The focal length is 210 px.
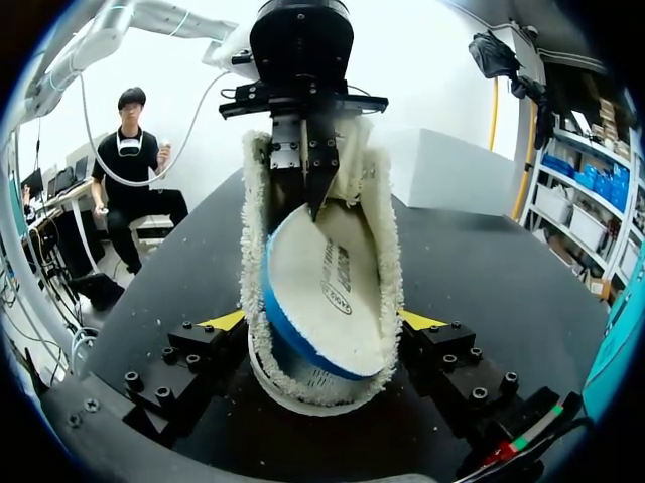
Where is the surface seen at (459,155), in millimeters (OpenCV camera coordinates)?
(239, -149, 302)

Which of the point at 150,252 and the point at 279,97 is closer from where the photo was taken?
the point at 279,97

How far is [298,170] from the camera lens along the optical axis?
139mm

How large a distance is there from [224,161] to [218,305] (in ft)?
4.891

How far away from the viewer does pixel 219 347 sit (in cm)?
6.8

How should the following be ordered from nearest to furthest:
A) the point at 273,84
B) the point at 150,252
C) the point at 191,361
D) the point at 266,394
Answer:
the point at 191,361 → the point at 266,394 → the point at 273,84 → the point at 150,252

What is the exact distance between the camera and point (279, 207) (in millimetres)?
142

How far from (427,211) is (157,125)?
1770 mm

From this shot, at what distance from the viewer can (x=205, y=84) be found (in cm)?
97.0

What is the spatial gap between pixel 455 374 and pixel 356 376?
3.7 cm

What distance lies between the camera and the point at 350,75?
1.128 metres

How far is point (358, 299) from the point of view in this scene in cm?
10.3

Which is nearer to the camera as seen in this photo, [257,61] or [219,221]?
[257,61]

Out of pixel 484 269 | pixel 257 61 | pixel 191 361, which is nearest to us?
pixel 191 361

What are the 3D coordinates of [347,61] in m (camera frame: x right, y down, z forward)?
(0.017, -0.130, 0.115)

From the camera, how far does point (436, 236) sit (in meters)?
0.257

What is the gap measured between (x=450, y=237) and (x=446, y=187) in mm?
129

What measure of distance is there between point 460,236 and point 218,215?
34.6 centimetres

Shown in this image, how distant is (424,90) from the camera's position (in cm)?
111.4

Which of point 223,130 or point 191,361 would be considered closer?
point 191,361

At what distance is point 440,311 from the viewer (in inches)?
5.68

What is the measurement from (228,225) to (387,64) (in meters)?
1.550

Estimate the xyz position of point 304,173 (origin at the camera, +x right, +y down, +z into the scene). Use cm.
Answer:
(-1.3, -4.6, 14.3)
